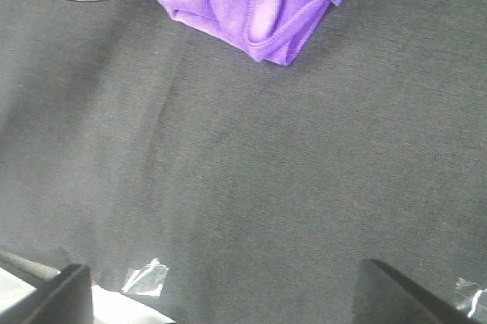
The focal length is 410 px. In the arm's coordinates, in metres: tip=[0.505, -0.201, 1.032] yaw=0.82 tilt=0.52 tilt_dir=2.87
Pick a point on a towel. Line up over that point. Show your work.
Towel: pixel (246, 21)
Going straight down, the gripper lands at: (291, 245)
Error right in the image ~ -0.035 m
Error up in the image ~ 0.206 m
Image right, in the arm's axes = (cos(yaw), sin(yaw)) = (cos(0.82), sin(0.82)) = (0.682, 0.731)
Image up, in the arm's axes = (-sin(yaw), cos(yaw)) = (-0.731, 0.682)
Move = error right * image right + error up * image up = -0.035 * (0.682, 0.731) + 0.206 * (-0.731, 0.682) = (-0.174, 0.115) m
New position = tip + move = (0.505, -0.201) + (-0.174, 0.115) = (0.331, -0.086) m
Distance to move = sqrt((-0.174)**2 + 0.115**2) = 0.209 m
Already lined up (within 0.02 m)? 0.209 >= 0.02, so no
